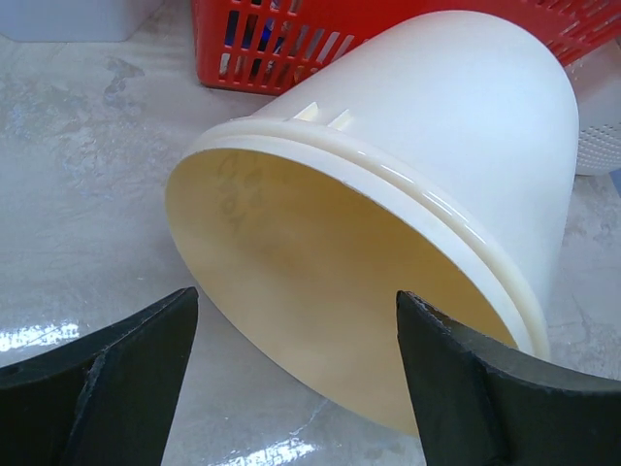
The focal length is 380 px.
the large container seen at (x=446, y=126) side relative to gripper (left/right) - Right.
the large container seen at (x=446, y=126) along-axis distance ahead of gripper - 0.065 m.
